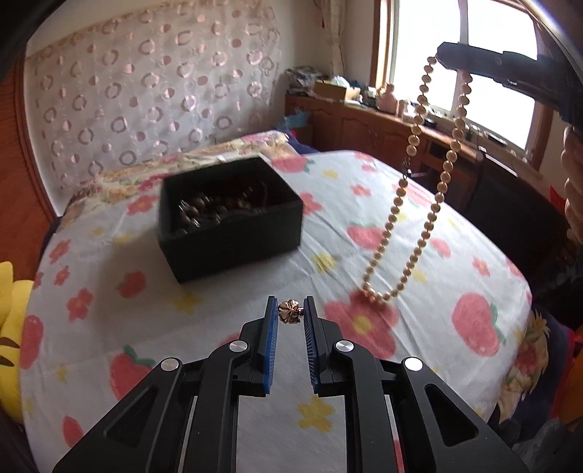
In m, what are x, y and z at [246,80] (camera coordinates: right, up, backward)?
(-0.402, 1.506, -1.584)

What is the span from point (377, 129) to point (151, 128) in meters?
1.781

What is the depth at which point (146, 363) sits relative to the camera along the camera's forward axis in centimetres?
13.2

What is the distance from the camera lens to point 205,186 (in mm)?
259

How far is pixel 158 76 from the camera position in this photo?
116.1 cm

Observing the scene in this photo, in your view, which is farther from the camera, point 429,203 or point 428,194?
point 428,194

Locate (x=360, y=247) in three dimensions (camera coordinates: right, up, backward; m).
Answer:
(0.077, 0.000, -0.238)

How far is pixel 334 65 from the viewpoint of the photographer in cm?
153.5

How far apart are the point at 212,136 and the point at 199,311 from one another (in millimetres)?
2073

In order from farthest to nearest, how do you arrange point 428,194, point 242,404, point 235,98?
point 235,98 > point 428,194 > point 242,404

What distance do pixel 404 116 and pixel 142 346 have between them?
1.627 m

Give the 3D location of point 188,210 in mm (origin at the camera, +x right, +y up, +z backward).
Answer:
(-110, 40, -221)

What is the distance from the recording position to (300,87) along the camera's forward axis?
1.734 meters

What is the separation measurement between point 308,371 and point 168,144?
6.853 feet

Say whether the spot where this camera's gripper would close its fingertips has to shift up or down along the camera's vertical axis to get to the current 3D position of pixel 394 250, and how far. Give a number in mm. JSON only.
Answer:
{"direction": "up", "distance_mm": 31}

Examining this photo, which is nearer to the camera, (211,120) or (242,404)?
(242,404)

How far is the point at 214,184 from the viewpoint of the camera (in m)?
0.262

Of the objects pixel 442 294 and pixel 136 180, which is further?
pixel 136 180

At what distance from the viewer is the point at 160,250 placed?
0.221 metres

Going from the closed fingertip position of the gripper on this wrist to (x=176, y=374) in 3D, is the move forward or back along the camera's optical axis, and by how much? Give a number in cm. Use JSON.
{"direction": "back", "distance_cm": 7.1}

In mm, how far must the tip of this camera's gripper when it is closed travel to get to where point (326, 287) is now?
74

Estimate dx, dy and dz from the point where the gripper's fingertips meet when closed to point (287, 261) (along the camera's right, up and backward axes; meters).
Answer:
(-0.003, 0.021, -0.088)

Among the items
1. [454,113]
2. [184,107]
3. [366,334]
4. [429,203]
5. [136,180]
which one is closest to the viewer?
[366,334]

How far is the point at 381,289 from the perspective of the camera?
19.7 centimetres

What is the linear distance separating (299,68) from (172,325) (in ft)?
8.023

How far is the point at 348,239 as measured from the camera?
0.807ft

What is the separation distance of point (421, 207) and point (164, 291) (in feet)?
1.198
